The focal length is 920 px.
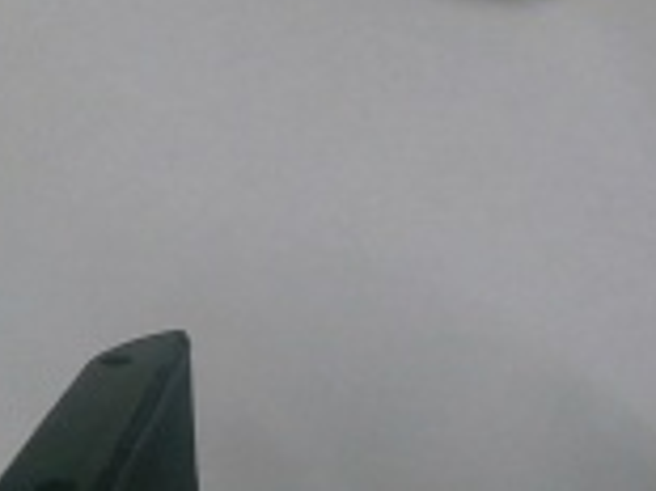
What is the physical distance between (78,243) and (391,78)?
7.4 cm

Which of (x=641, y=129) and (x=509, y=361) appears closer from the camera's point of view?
(x=509, y=361)

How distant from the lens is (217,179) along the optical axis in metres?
0.179

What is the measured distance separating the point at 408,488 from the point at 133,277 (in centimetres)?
6.3

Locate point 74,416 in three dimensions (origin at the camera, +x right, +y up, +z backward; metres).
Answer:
(-0.023, -0.015, -0.082)

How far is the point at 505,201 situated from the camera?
174 mm

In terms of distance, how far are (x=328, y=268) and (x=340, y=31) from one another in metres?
0.067

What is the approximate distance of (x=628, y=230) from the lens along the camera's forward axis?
0.168 m

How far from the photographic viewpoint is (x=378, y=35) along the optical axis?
0.207 metres

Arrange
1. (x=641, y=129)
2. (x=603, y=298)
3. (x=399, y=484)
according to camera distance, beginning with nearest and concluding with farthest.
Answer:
(x=399, y=484), (x=603, y=298), (x=641, y=129)

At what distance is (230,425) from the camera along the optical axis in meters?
0.145

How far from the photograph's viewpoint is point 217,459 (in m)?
0.141

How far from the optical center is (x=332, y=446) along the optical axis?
5.57 inches

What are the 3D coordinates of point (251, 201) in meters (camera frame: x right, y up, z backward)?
(-0.014, 0.008, -0.176)

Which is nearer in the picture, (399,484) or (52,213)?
(399,484)

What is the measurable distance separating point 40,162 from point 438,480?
100mm

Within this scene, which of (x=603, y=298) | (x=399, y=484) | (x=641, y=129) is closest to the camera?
(x=399, y=484)

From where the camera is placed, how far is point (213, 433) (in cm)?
14.4

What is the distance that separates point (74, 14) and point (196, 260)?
7.9cm

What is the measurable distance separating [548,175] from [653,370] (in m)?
0.046

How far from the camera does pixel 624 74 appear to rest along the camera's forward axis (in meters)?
0.197

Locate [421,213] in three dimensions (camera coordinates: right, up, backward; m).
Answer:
(0.017, 0.006, -0.172)

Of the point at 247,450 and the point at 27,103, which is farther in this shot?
the point at 27,103
